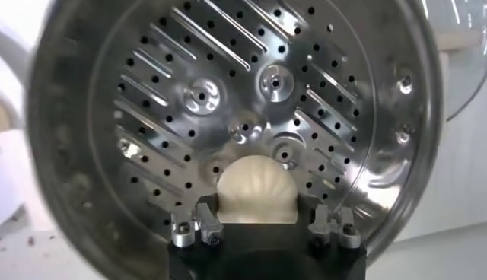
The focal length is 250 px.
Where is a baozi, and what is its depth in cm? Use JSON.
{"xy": [255, 190], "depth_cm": 21.0}
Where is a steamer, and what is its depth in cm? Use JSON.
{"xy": [364, 91], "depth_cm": 25.8}
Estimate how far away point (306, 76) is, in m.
0.246
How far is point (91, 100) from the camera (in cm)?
20.3
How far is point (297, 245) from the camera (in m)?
0.144
